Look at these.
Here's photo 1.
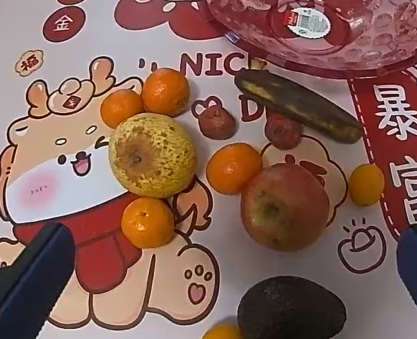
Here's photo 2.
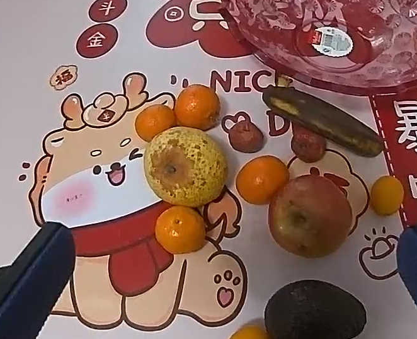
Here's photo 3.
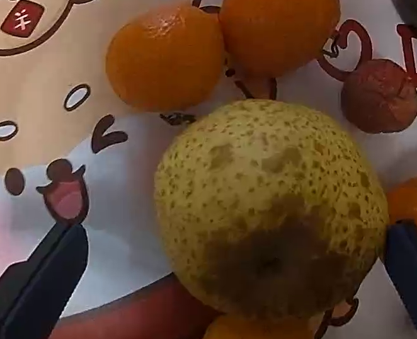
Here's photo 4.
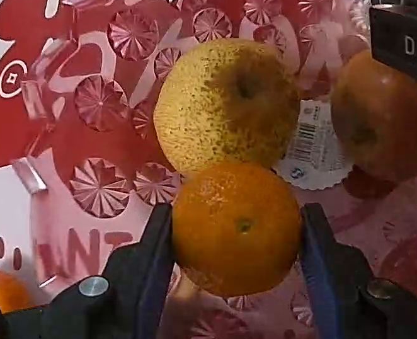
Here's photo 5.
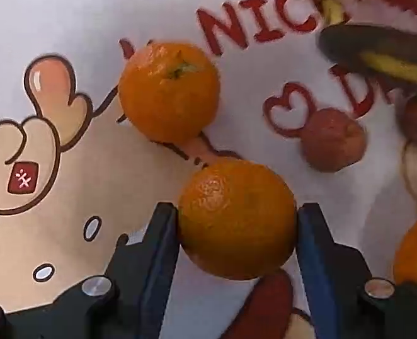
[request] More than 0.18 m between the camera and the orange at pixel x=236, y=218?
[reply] No.
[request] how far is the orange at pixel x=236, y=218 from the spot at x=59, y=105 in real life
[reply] Approximately 0.117 m.
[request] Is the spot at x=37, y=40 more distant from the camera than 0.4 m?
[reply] No.
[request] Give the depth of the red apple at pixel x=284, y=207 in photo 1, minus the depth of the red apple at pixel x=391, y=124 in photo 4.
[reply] 0.112 m.
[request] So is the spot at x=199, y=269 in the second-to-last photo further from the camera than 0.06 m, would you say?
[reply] Yes.
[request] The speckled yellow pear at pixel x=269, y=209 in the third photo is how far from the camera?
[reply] Approximately 0.088 m.
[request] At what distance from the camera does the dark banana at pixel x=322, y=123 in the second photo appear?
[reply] Approximately 0.326 m.
